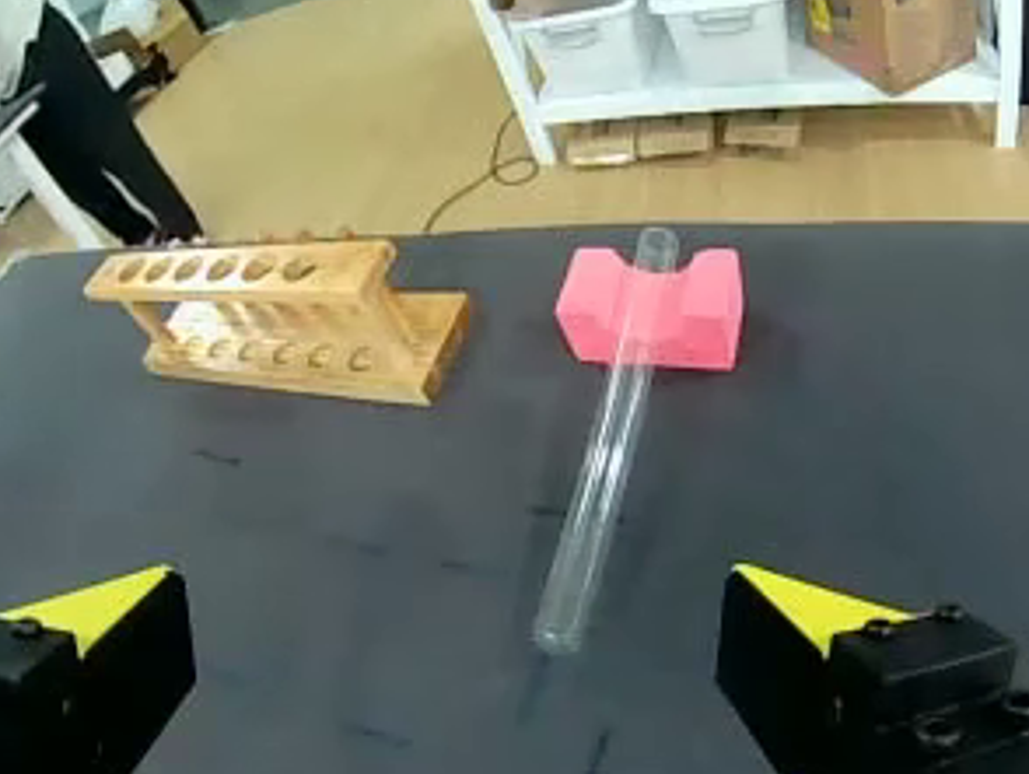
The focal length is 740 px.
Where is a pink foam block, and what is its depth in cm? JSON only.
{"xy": [701, 299], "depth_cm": 31.3}
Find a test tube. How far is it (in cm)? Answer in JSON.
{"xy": [582, 551], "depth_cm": 28.4}
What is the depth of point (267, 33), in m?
3.644
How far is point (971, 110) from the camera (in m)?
1.402
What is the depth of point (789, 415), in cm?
30.3
